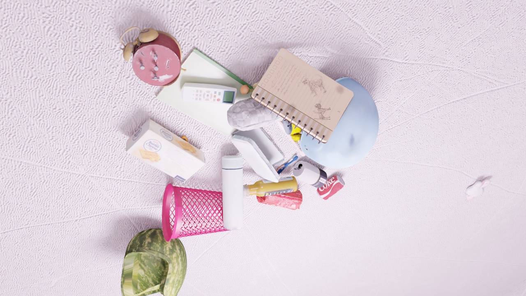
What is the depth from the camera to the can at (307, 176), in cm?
128.0
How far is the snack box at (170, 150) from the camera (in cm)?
110.1
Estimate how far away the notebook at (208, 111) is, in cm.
103.8
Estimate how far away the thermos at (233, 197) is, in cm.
118.8
